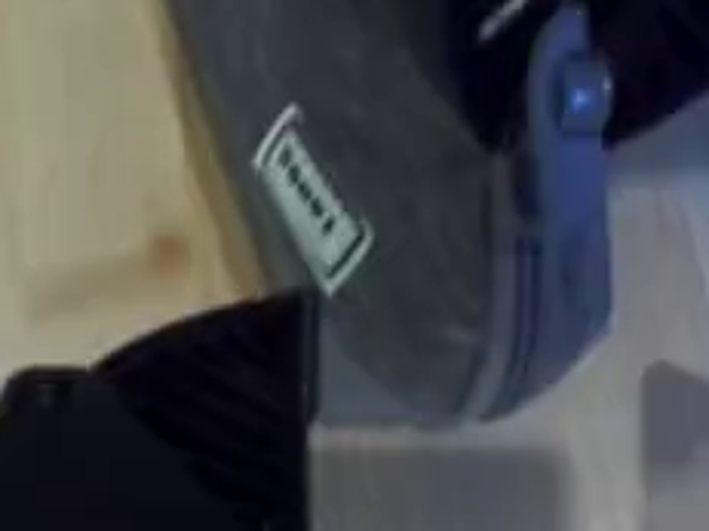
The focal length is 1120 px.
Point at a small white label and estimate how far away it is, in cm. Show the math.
Position in the image: (326, 231)
Endpoints: (268, 130), (354, 272)
Size in the image = √((354 − 268)² + (272 − 130)²) = 166 px
Real size ≈ 3.9 cm
Distance = focal length × real size / size in the image = 1120 × 3.9 / 166 = 26.3 cm
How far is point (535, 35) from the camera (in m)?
0.171
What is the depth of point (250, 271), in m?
0.304
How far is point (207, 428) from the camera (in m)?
0.159
